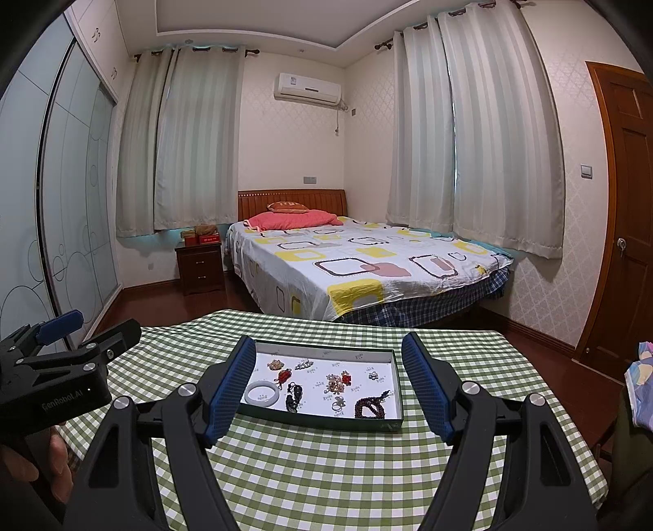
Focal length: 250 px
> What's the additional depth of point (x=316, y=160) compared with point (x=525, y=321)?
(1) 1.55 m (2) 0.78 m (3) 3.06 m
(1) 1.55 m
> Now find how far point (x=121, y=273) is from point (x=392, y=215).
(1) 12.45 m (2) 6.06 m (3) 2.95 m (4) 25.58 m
(3) 2.95 m
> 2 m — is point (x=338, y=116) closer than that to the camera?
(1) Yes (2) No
(2) No
